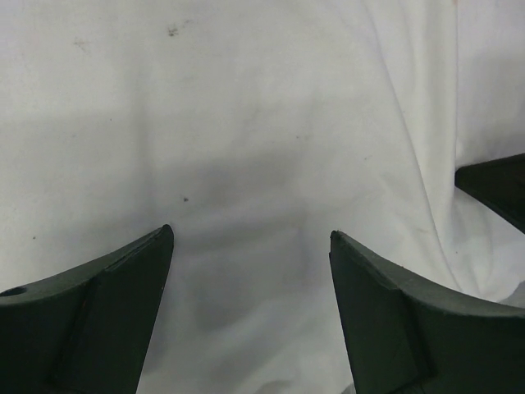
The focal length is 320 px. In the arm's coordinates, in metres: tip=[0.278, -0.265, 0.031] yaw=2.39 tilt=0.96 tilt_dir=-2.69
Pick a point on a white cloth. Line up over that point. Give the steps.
White cloth: pixel (259, 126)
Where the gripper would land: (231, 232)
Offset right in the image ≈ 0.015 m
Offset up in the image ≈ 0.056 m
Image right, in the arm's axes = (cos(yaw), sin(yaw)) = (cos(2.39), sin(2.39)) = (-0.731, 0.683)
Image up, in the arm's axes = (-sin(yaw), cos(yaw)) = (-0.683, -0.731)
Move = offset right · image right + offset up · image up = 0.015 · (-0.731, 0.683) + 0.056 · (-0.683, -0.731) = (-0.049, -0.031) m
Goal = tip + move = (0.278, -0.265) + (-0.049, -0.031) = (0.229, -0.296) m
Length of the move = √((-0.049)² + (-0.031)²) = 0.058 m
Lined up before the move (within 0.02 m)? 0.058 ≥ 0.02, so no
